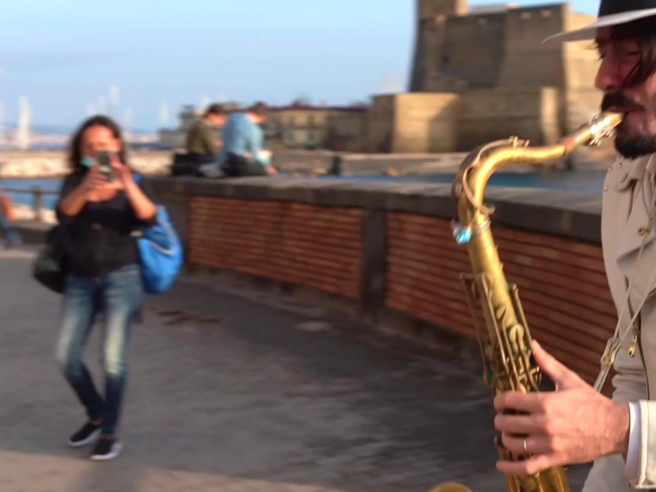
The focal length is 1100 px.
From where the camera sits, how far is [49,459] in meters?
5.93

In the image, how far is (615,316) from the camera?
18.4ft

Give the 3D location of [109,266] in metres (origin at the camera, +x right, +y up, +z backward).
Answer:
(-1.17, -0.11, -5.94)

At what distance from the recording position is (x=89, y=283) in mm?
6006

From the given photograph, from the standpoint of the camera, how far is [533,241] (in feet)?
21.5

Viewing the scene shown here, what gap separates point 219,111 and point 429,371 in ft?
20.4

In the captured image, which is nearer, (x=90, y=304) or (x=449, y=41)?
(x=90, y=304)

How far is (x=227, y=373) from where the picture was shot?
7605 mm

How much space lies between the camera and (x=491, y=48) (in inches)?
2999

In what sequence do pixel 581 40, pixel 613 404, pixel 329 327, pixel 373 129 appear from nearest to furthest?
pixel 613 404 < pixel 581 40 < pixel 329 327 < pixel 373 129

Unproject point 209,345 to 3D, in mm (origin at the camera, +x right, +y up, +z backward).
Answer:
(-913, -770, -8530)

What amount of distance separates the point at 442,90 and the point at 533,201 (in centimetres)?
7165

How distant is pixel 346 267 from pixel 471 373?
7.69 ft

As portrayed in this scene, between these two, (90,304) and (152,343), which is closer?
(90,304)

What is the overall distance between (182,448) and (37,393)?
5.77 feet

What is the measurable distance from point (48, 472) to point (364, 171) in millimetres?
55553

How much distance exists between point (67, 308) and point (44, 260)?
11.6 inches

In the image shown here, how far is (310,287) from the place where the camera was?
9960 millimetres

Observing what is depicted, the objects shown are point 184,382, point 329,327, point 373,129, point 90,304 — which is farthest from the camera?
point 373,129

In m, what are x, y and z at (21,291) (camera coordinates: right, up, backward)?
(-3.27, -0.48, -11.83)

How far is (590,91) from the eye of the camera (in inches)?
2835

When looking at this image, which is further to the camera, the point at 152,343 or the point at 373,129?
the point at 373,129

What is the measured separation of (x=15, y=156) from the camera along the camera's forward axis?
237 ft
